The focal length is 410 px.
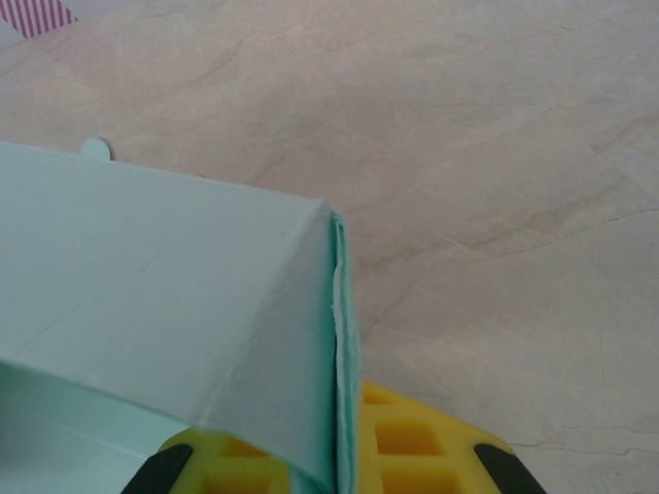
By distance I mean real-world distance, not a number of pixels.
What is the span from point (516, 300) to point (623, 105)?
0.13m

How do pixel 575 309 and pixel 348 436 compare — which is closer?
pixel 348 436

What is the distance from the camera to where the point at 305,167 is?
0.961ft

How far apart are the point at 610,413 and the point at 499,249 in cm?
9.3

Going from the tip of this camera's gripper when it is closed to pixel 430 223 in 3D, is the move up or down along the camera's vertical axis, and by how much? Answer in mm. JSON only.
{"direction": "up", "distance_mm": 50}

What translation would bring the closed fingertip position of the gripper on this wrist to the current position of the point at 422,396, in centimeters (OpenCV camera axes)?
(5.1, 4.4, 12.3)

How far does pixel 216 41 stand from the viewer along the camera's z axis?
37.7 cm

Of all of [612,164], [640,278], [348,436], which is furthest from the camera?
[612,164]

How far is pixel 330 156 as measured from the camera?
0.946 ft

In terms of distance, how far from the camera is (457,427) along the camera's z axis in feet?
0.22

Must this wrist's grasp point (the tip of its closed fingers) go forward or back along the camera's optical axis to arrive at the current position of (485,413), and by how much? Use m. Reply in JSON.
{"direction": "forward", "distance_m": 0.110}

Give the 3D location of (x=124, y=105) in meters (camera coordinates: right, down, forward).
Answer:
(-0.194, -0.138, 0.389)

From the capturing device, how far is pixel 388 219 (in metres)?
0.26

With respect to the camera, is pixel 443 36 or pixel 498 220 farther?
pixel 443 36

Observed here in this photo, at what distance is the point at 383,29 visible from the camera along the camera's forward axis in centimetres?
31.4

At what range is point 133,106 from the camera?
38.4cm

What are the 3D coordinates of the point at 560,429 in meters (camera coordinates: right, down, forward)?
(0.112, 0.086, 0.191)

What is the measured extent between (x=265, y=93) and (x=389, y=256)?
18.0cm

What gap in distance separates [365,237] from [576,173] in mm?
127

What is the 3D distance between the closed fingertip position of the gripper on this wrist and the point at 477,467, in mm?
42

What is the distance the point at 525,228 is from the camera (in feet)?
0.75

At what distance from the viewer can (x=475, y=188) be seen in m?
0.24

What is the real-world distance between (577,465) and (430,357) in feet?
0.26

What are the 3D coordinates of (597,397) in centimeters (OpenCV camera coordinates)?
(13.0, 7.1, 19.0)

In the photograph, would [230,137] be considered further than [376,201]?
Yes

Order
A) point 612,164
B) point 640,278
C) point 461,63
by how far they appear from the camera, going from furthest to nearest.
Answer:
point 461,63, point 612,164, point 640,278

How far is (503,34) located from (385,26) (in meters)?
0.09
